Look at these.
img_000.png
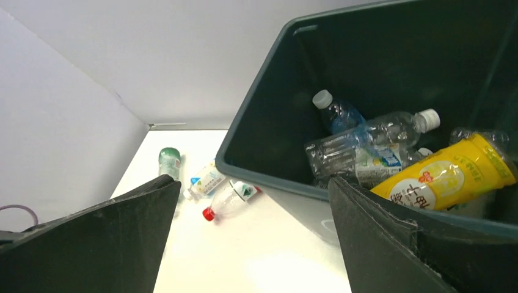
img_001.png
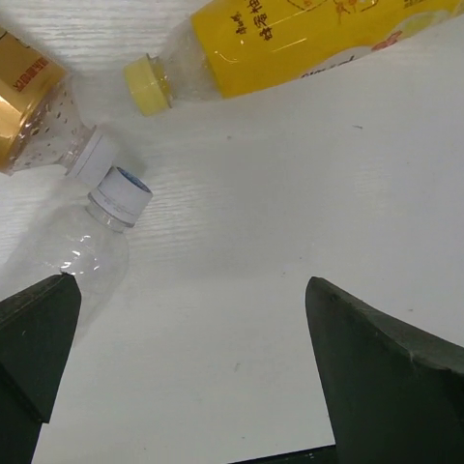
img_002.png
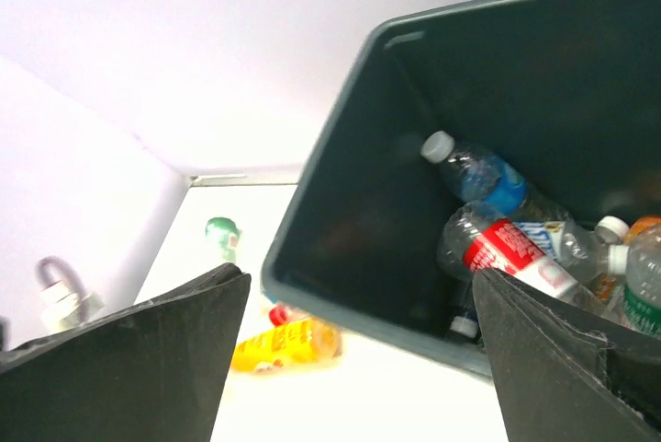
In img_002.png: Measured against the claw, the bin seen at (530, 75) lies right.
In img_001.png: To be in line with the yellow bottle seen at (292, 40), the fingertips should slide 5cm to the right.
